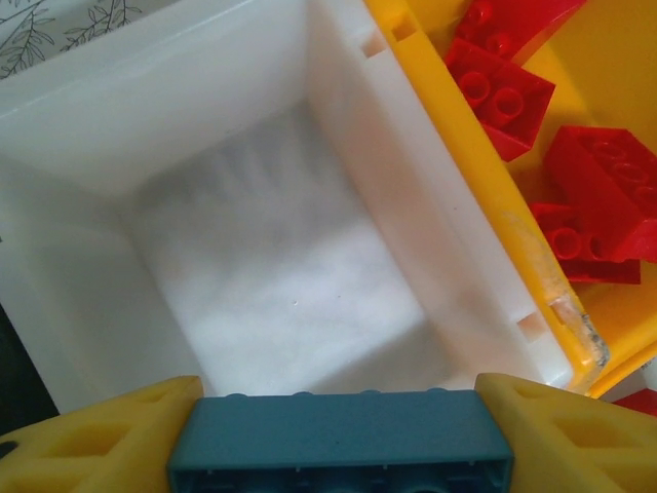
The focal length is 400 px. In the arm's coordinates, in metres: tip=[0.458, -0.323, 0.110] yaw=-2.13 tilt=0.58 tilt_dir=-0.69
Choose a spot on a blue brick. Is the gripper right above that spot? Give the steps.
Blue brick: pixel (340, 448)
Going straight down, the gripper lands at: (339, 393)
Gap right in the image ~ -0.002 m
Gap up in the image ~ -0.002 m
Image right, in the arm's axes = (cos(yaw), sin(yaw)) = (cos(-2.13), sin(-2.13)) = (-0.531, -0.848)
Image up, in the arm's axes = (-sin(yaw), cos(yaw)) = (0.848, -0.531)
Move = gap right * image right + gap up * image up = -0.002 * (-0.531, -0.848) + (-0.002) * (0.848, -0.531) = (-0.001, 0.003) m
Target = tip + move = (0.458, -0.323) + (-0.001, 0.003) = (0.457, -0.320) m
Distance to move = sqrt((-0.001)**2 + 0.003**2) = 0.003 m
Lined up (within 0.02 m)? 0.003 < 0.02, so yes
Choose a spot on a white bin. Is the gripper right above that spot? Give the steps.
White bin: pixel (204, 104)
Going straight down, the gripper lands at: (339, 393)
Gap right in the image ~ -0.044 m
Gap up in the image ~ 0.093 m
Image right, in the arm's axes = (cos(yaw), sin(yaw)) = (cos(-2.13), sin(-2.13)) = (-0.531, -0.848)
Image up, in the arm's axes = (-sin(yaw), cos(yaw)) = (0.848, -0.531)
Move = gap right * image right + gap up * image up = -0.044 * (-0.531, -0.848) + 0.093 * (0.848, -0.531) = (0.102, -0.012) m
Target = tip + move = (0.458, -0.323) + (0.102, -0.012) = (0.560, -0.335) m
Distance to move = sqrt(0.102**2 + (-0.012)**2) = 0.103 m
Lined up (within 0.02 m)? 0.103 >= 0.02, so no
